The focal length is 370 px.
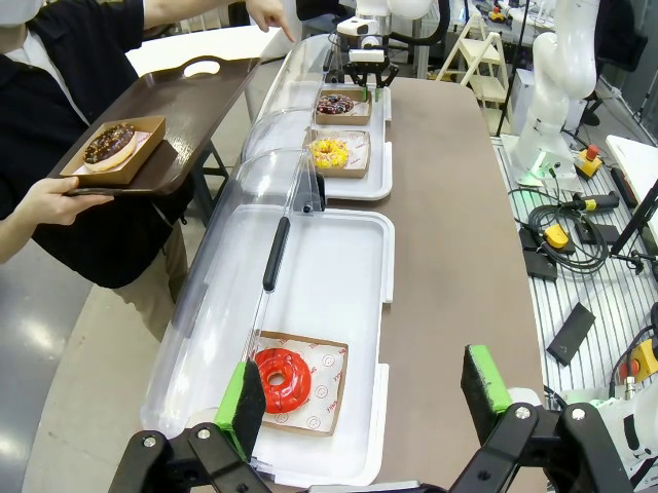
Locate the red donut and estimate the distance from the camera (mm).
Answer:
(281,378), 483 mm

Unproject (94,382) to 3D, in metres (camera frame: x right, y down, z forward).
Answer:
(-1.037, 0.581, 1.351)

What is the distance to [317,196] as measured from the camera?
0.629m

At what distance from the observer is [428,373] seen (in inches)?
19.80

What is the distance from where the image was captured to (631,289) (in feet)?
2.340

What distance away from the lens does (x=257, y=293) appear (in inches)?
15.17

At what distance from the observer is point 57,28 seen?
0.430m

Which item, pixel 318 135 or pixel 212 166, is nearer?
pixel 318 135

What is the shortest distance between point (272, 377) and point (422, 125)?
0.690 metres

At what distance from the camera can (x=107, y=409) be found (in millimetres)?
1280

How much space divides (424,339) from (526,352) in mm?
170

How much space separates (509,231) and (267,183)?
18.09 inches

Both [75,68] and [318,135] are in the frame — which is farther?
[318,135]

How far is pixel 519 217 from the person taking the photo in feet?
2.851

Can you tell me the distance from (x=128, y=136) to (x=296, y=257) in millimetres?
332

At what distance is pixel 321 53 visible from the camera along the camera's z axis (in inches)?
29.73

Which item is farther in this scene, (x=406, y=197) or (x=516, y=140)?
(x=516, y=140)

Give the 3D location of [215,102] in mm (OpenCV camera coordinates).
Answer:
(-176, -232, 530)
